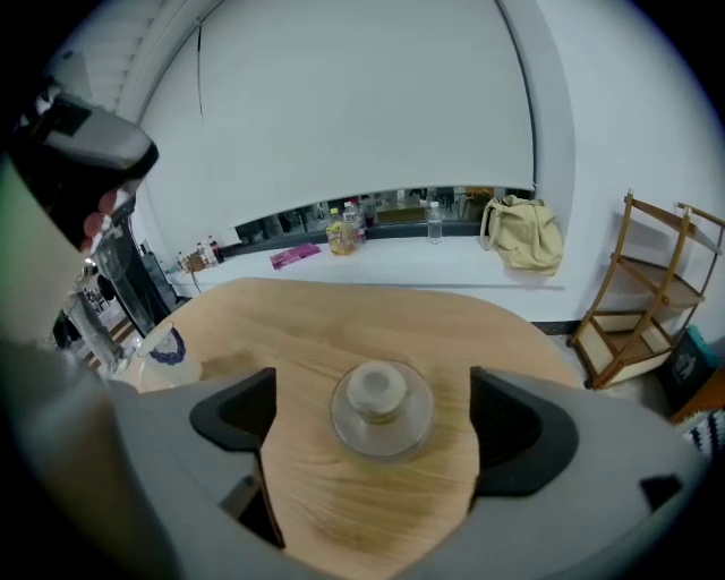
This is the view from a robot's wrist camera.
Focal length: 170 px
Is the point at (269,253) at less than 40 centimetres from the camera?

No.

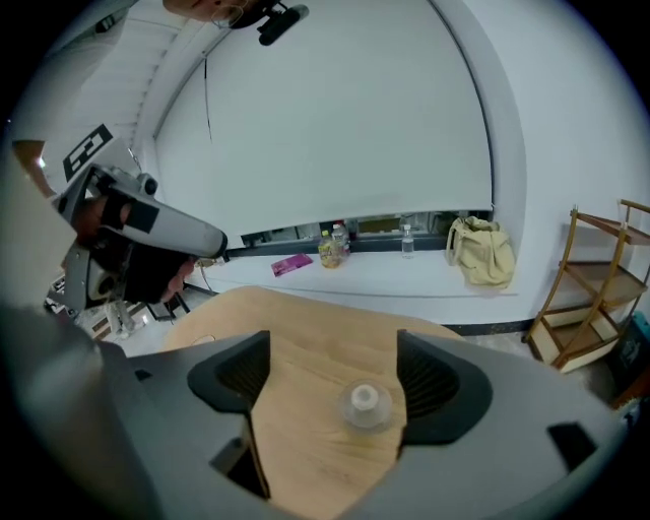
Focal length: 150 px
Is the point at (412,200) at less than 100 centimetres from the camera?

Yes.

